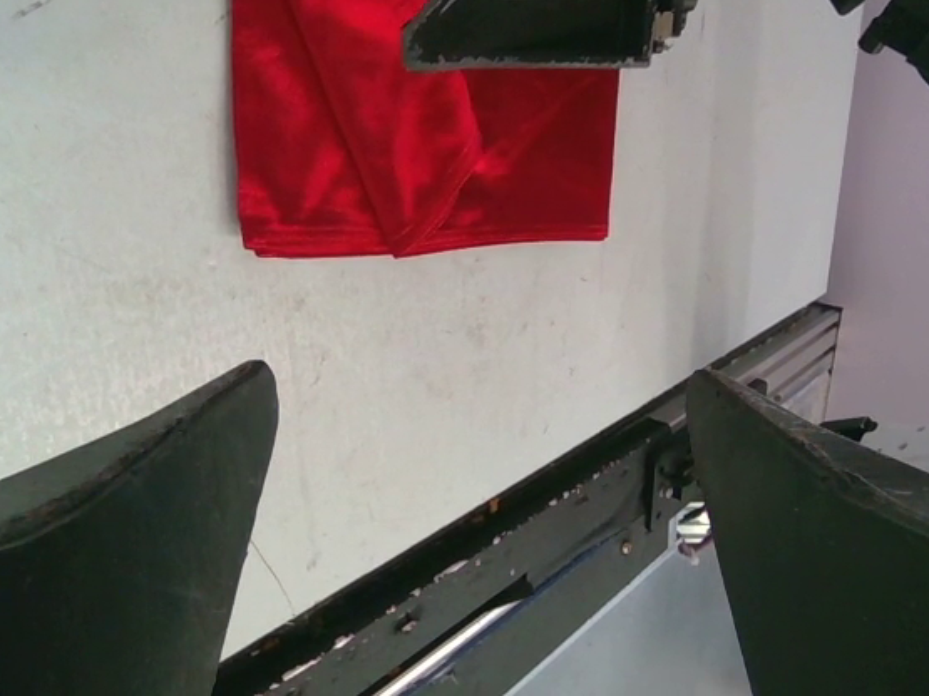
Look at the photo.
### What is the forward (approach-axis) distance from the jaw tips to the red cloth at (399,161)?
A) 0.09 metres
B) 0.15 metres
B

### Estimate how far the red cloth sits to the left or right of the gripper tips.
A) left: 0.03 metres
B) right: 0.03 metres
A

